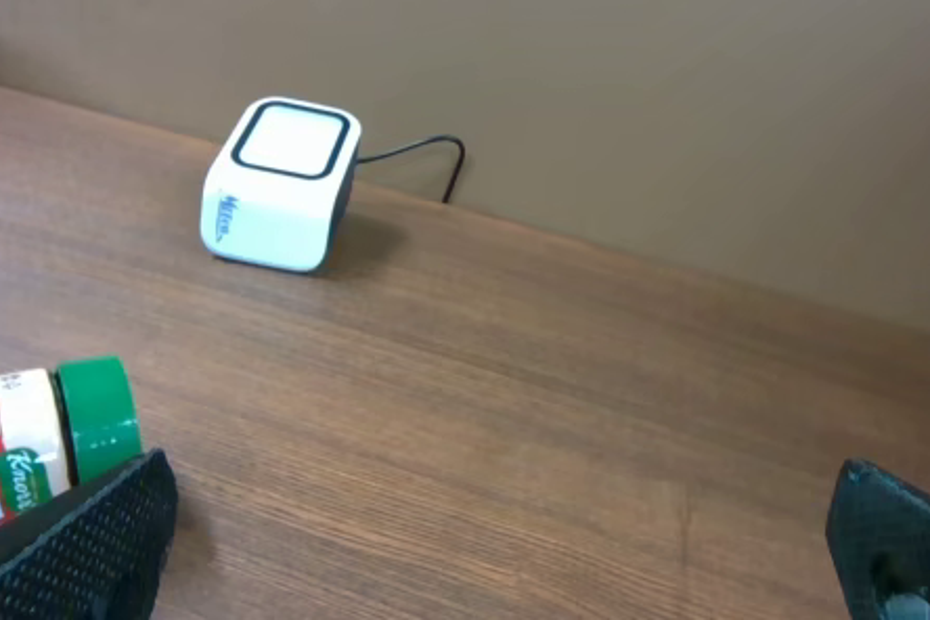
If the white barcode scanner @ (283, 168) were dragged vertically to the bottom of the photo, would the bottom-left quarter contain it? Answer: yes
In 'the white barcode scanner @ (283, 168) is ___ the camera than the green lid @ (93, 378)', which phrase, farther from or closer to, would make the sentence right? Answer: farther from
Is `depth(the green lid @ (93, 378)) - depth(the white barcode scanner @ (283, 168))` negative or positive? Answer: negative
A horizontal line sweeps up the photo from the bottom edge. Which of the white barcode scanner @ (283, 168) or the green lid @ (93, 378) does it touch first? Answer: the green lid
